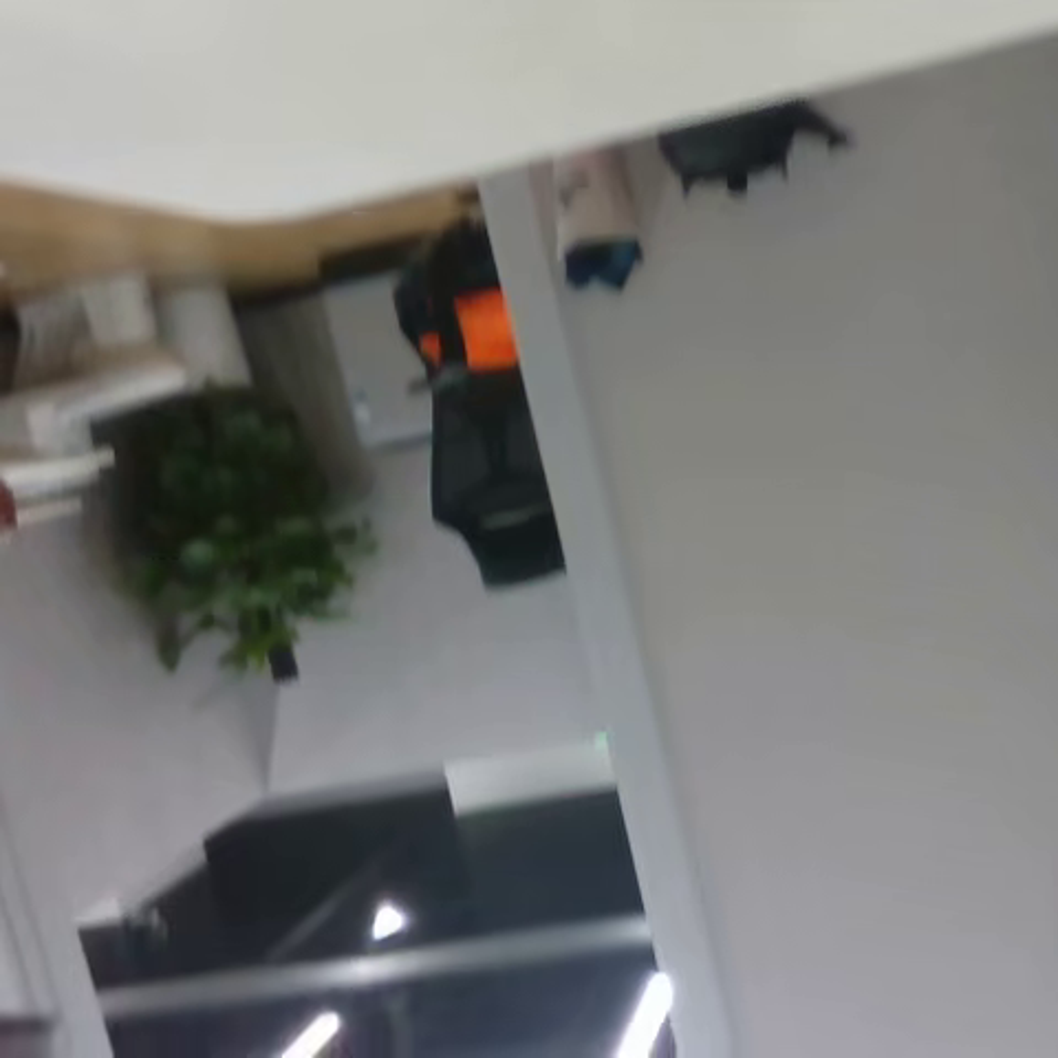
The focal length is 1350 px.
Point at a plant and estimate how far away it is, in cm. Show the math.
Location: (243, 556)
Opposite edges: (194, 395), (285, 651)
Size in the image = √((285 - 194)² + (651 - 395)²) = 272 px
True size ≈ 100.9 cm
Depth = focal length × true size / size in the image = 1350 × 100.9 / 272 = 500.8 cm
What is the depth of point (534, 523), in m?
3.630
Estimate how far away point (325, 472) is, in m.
5.035
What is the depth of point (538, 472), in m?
3.564
